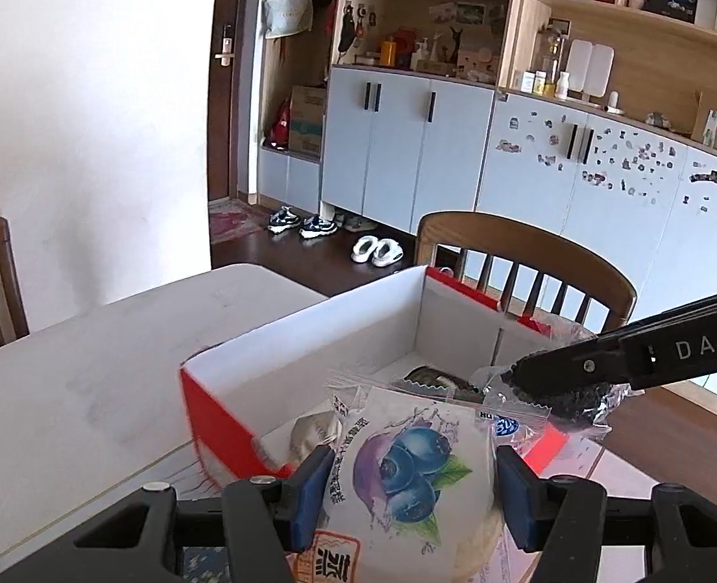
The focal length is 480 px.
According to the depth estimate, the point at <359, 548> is 0.4 feet from the camera.
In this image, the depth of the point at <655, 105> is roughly 5.6 feet.
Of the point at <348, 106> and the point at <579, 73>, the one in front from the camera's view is the point at <579, 73>.
